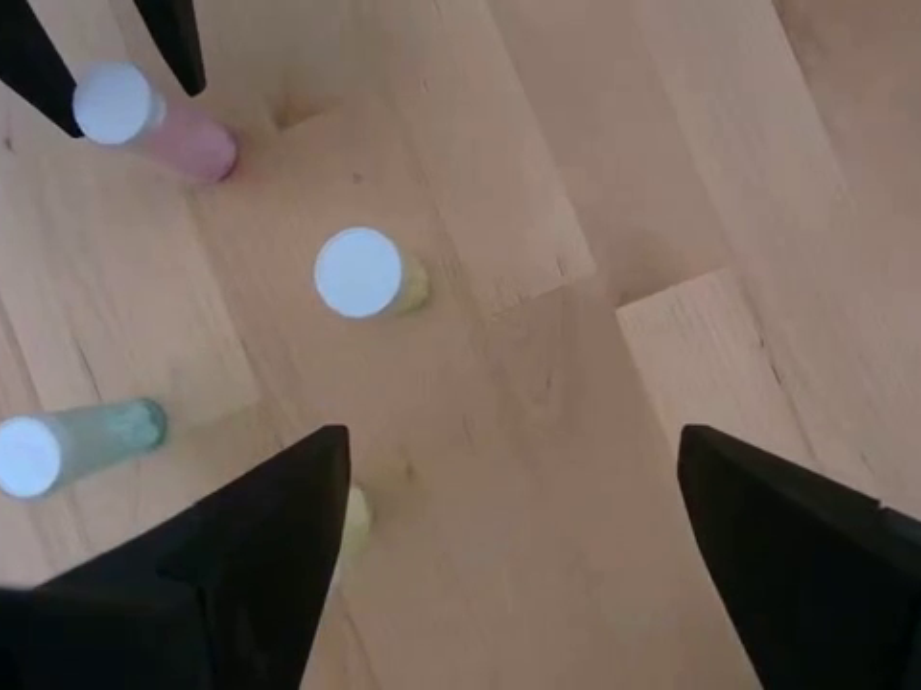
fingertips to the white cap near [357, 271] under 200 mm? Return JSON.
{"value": true}
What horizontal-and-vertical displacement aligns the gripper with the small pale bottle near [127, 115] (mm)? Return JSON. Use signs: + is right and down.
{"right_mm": -114, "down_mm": -54}
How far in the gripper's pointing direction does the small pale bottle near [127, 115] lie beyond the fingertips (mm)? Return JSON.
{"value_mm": 107}
